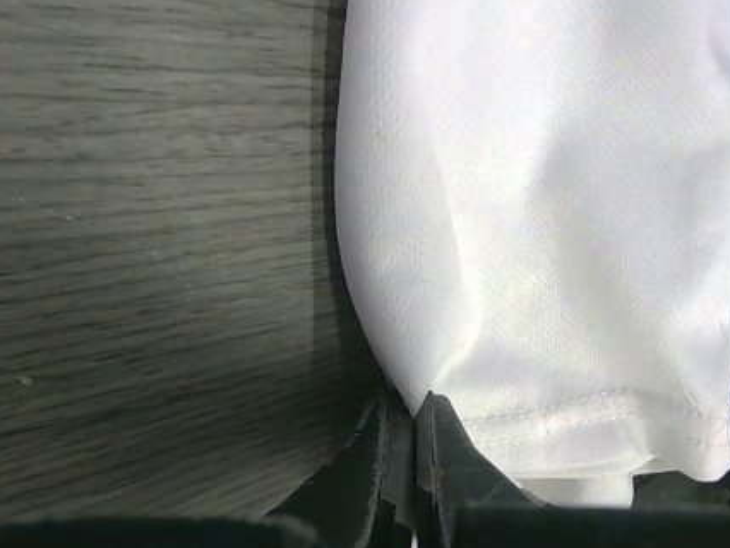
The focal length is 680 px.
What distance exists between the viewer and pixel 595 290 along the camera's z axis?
0.168m

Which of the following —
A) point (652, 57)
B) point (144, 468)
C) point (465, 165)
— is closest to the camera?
point (144, 468)

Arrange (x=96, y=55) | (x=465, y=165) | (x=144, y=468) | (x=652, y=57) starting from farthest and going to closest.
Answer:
(x=652, y=57) → (x=465, y=165) → (x=144, y=468) → (x=96, y=55)

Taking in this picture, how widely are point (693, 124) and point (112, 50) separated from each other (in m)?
0.141

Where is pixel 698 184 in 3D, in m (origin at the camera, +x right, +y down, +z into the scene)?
(0.090, -0.024, 0.176)

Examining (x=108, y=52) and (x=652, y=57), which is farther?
(x=652, y=57)

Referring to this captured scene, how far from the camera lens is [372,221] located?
0.128 m

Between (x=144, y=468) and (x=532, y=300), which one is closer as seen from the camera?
(x=144, y=468)

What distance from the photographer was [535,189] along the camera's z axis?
15.6cm

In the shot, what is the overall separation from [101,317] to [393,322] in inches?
2.14

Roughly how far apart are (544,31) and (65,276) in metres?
0.109

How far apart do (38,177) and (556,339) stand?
4.72 inches

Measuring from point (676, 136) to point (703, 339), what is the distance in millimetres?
55

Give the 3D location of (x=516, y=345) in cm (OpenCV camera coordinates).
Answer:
(3.7, 1.7, 16.2)

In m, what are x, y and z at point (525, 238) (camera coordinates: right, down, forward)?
(0.038, -0.008, 0.157)

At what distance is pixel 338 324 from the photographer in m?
0.138

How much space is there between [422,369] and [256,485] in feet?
0.135

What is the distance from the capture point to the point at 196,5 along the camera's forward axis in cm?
10.4

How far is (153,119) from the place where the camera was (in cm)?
10.5

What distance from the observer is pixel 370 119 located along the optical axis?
123 millimetres

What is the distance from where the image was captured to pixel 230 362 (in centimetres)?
12.3

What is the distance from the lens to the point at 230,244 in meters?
0.118

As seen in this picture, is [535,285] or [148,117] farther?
[535,285]
